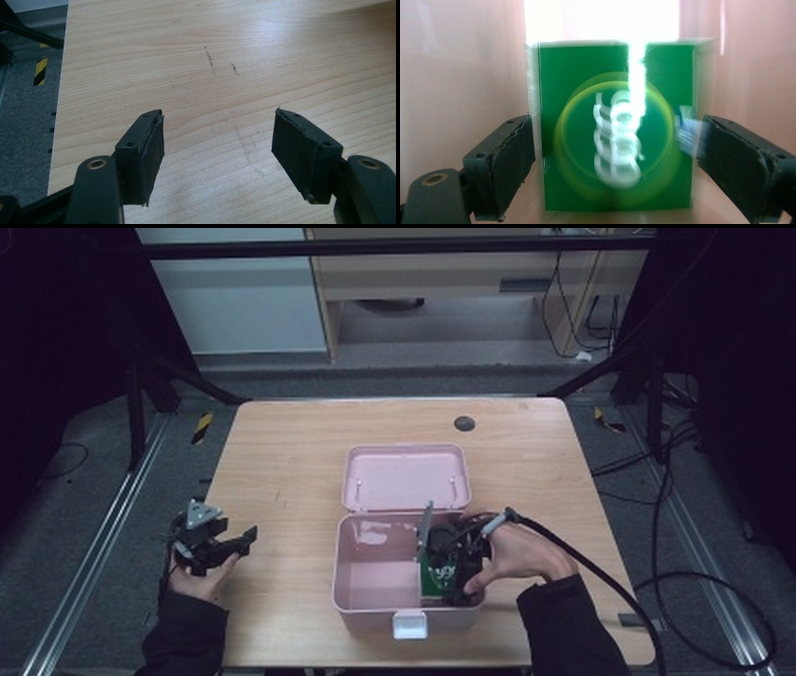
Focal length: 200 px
- How much distance lies between the spot at pixel x=518, y=47 and the spot at pixel x=723, y=35, point to point, in m?
- 0.19 m
- Depth estimate for the spot at pixel x=532, y=40, please. (in m)
- 0.18 m
- What's the depth to the spot at pixel x=723, y=35, in m?
- 0.18 m
- From the camera, how far is the spot at pixel x=677, y=24, in m?
- 0.18 m
- how far apart the spot at pixel x=518, y=59 and the spot at pixel x=677, y=24
(in m)
- 0.15 m
- Please determine how far apart the spot at pixel x=694, y=15 and the spot at pixel x=447, y=39 are. (in m)
- 0.22 m
- I want to know how far the spot at pixel x=694, y=15 is from the camera. (in m)
- 0.18 m
- How far into the scene is the spot at pixel x=518, y=47, counting from the camera, in m?
- 0.18 m
